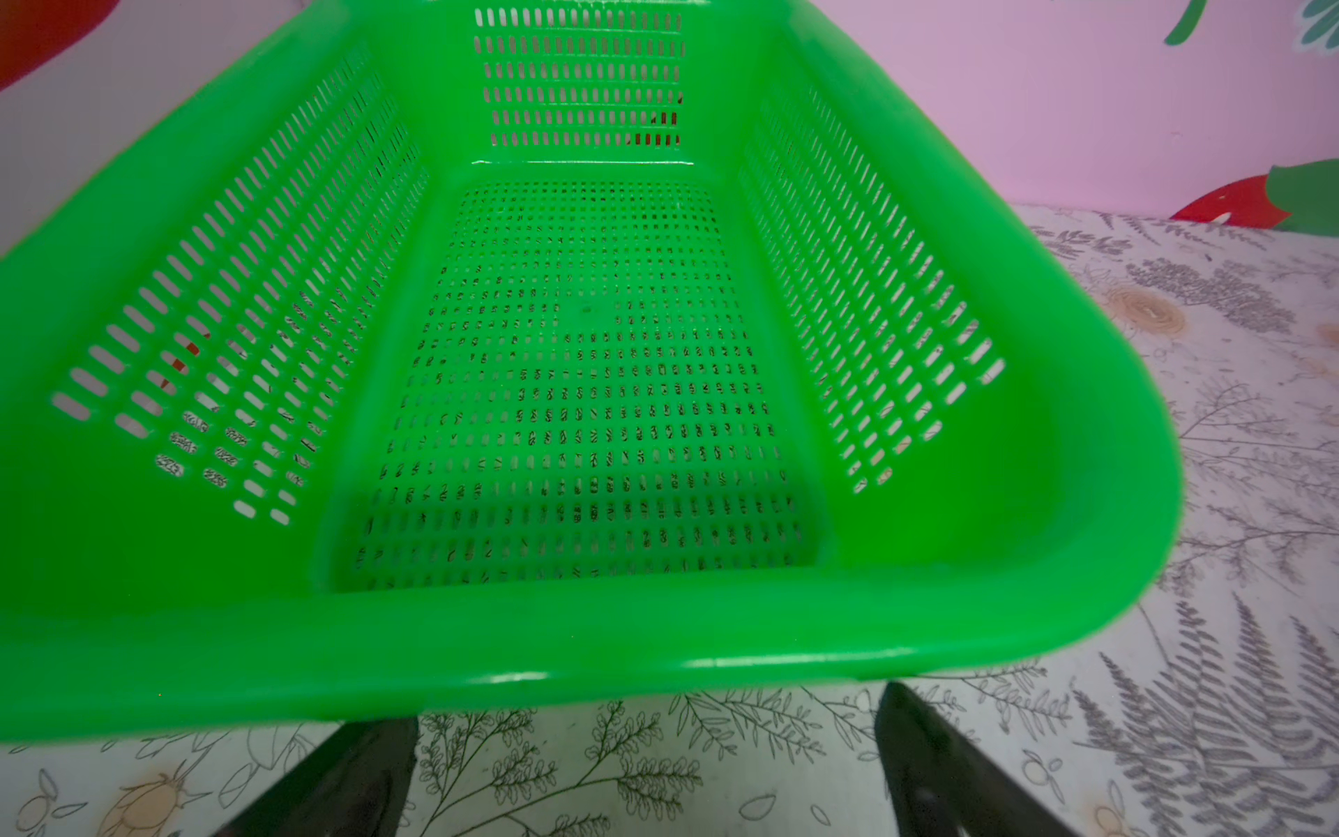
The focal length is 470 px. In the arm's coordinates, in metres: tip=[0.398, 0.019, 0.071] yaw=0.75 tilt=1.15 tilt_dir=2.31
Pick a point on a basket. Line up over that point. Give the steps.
Basket: at (551, 361)
Spot straight below the gripper: (654, 698)
Offset right in the picture ≈ -0.049 m
Offset up in the picture ≈ 0.151 m
Picture right, in the arm's axes = (cos(yaw), sin(yaw)) = (cos(0.75), sin(0.75)) = (0.732, 0.682)
Picture up, in the arm's axes = (-sin(yaw), cos(yaw)) = (-0.682, 0.732)
Move = offset right × picture right + offset up × picture up = -0.049 × (0.732, 0.682) + 0.151 × (-0.682, 0.732) = (-0.139, 0.077) m
Goal = tip + move = (0.398, 0.019) + (-0.139, 0.077) = (0.259, 0.096) m
Length of the move = √((-0.139)² + 0.077²) = 0.159 m
Already lined up (within 0.02 m)? 0.159 ≥ 0.02, so no
